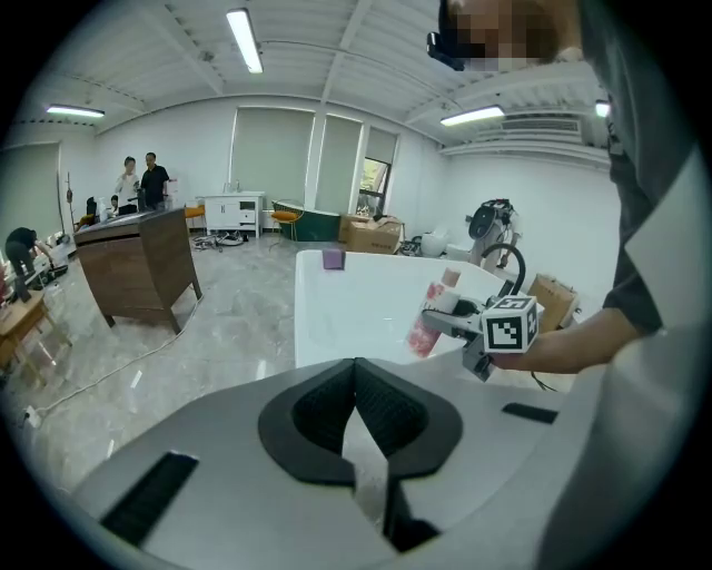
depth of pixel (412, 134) 9.4ft
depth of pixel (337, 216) 9.5ft
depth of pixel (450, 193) 11.8ft
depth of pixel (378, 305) 2.9ft
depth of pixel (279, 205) 7.6ft
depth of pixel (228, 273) 4.8ft
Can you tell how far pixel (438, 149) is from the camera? 10.5ft
